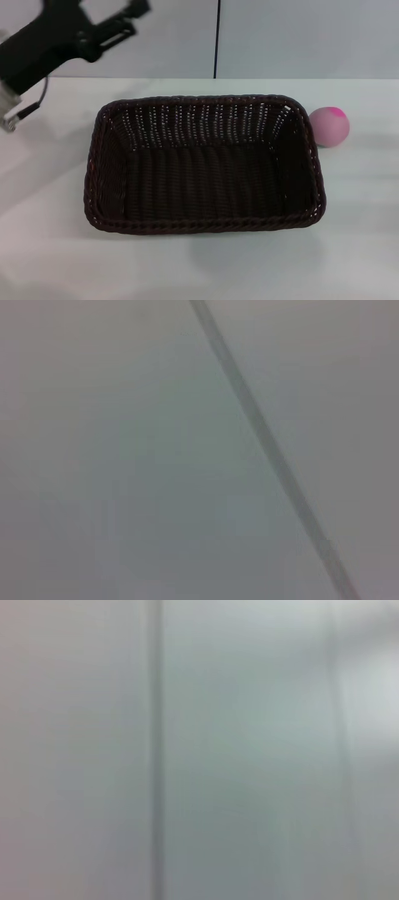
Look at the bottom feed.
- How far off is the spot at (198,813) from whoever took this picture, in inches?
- That's 16.2 in.
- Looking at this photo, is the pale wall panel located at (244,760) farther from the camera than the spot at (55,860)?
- Yes.
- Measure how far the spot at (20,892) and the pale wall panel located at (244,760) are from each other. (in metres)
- roughly 0.257 m
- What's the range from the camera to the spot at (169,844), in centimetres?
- Depth: 37.8 cm.
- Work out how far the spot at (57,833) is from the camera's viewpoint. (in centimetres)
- That's 29.7 cm.
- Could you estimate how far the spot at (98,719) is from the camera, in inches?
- 13.1 in.
